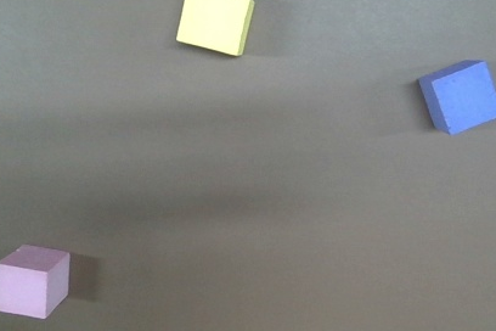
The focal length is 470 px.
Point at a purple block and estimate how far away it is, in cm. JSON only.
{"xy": [32, 276], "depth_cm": 53.8}
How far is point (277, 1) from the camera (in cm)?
52.0
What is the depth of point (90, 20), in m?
0.527
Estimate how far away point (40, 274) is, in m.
0.537
